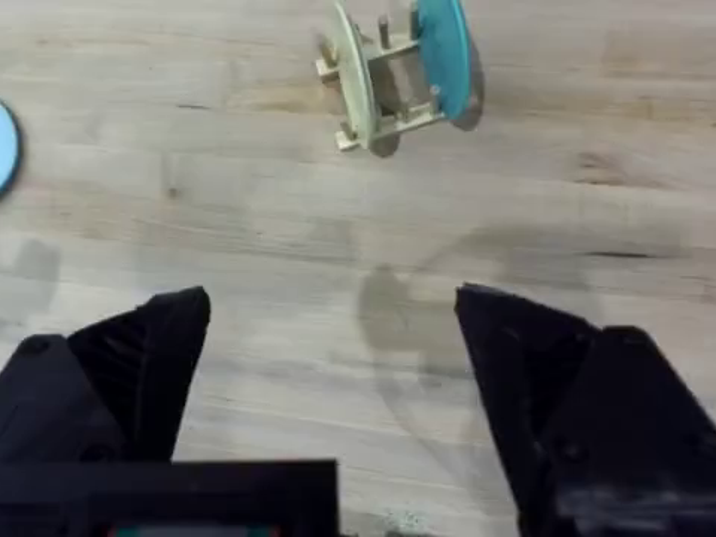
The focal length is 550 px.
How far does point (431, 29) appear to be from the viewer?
1.420 ft

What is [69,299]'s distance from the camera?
20.75 inches

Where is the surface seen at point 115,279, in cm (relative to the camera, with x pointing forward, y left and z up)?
(52.2, 23.7, -1.1)

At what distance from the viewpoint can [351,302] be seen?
0.497 metres

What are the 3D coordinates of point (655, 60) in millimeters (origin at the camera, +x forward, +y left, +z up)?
(468, -249, 175)

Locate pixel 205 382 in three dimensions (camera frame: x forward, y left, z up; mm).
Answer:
(512, 145, -108)

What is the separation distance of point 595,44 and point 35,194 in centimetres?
54.3

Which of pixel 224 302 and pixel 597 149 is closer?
pixel 597 149

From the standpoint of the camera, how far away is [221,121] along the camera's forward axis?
0.509 metres

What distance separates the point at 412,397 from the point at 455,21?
12.11 inches

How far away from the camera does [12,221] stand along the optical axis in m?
0.533

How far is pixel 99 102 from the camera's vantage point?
1.713ft

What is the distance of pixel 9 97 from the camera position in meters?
0.533

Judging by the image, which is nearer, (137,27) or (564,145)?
(564,145)

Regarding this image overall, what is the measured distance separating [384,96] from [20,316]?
419 millimetres

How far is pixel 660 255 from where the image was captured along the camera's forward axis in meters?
0.468

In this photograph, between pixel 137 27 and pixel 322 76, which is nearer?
pixel 322 76

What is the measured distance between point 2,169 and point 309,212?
316mm

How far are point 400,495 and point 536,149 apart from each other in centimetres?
32.8

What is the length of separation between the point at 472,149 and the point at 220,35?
0.260m

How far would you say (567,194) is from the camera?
18.74 inches
